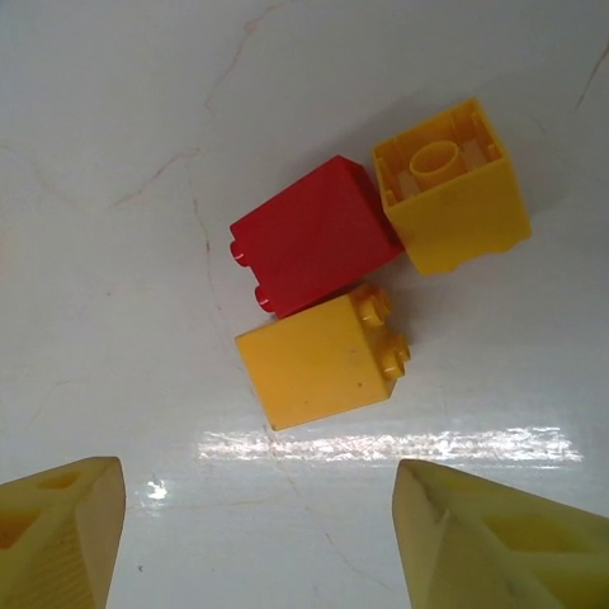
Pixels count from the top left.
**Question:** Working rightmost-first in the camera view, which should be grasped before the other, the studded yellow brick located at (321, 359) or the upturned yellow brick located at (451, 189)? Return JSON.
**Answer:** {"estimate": "the upturned yellow brick"}

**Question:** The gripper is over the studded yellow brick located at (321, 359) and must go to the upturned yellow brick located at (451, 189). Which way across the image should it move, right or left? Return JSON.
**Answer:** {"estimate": "right"}

